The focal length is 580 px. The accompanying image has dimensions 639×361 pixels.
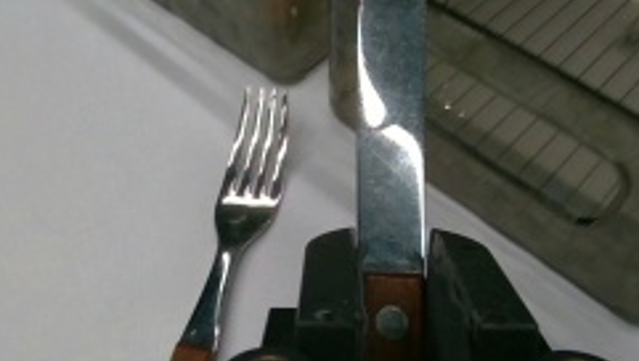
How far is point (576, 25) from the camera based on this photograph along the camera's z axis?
0.274 m

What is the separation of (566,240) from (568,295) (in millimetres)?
23

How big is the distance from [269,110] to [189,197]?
2.10 inches

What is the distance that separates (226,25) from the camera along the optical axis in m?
0.259

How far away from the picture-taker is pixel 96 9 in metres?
0.300

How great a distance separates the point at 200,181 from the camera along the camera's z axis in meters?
0.231

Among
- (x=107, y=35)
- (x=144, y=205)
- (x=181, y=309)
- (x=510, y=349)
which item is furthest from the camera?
(x=107, y=35)

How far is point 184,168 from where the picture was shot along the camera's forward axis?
236 mm

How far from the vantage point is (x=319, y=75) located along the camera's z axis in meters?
0.264

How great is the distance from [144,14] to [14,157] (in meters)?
0.097

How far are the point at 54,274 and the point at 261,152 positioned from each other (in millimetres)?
90

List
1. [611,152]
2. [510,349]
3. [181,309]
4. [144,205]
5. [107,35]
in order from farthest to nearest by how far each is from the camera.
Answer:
[107,35] → [144,205] → [181,309] → [611,152] → [510,349]

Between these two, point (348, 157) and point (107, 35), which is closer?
point (348, 157)

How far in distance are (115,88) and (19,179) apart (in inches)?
2.26

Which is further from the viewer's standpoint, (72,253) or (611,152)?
(72,253)

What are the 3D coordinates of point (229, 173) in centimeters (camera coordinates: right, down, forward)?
(-3.6, -0.2, 23.2)

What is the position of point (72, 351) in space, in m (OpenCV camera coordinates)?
(-0.083, 0.057, 0.190)

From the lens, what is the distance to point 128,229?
0.219 m

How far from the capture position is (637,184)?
0.151 m

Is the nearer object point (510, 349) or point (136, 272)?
point (510, 349)

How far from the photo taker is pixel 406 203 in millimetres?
95

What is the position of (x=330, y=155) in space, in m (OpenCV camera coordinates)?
(0.005, -0.010, 0.236)

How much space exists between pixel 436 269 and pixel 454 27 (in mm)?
99
